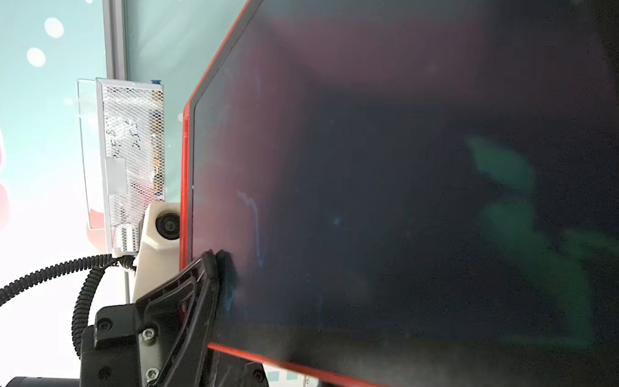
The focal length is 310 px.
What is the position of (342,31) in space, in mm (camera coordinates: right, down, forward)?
(9, -44, 95)

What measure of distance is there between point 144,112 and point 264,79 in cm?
40.1

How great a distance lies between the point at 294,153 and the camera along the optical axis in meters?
0.109

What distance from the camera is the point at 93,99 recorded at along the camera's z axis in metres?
0.480

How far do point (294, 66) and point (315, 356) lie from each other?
92 millimetres

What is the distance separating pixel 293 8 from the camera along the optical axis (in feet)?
0.388

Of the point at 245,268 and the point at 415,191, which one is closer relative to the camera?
the point at 415,191

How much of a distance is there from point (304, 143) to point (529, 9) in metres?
0.063

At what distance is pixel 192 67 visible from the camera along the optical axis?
0.570 metres

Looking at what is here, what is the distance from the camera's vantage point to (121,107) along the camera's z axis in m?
0.454

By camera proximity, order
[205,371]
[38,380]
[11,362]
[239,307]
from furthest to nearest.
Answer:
[11,362] > [38,380] > [205,371] > [239,307]

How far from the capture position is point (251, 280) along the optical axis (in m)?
0.128

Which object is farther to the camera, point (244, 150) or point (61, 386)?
point (61, 386)

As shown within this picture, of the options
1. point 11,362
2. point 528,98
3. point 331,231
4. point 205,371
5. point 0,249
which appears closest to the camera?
point 528,98

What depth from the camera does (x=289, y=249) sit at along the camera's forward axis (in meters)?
0.108

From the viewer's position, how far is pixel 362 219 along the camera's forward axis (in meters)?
0.084

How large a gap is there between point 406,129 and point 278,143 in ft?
0.182

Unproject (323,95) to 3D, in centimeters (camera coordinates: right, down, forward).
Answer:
(0.4, -2.8, 9.9)

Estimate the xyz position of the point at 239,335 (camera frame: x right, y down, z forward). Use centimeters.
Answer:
(-3.1, 5.8, 12.9)

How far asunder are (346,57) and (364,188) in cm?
3.7

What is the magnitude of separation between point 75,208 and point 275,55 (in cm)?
62.9

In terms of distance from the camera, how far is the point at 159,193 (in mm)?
479
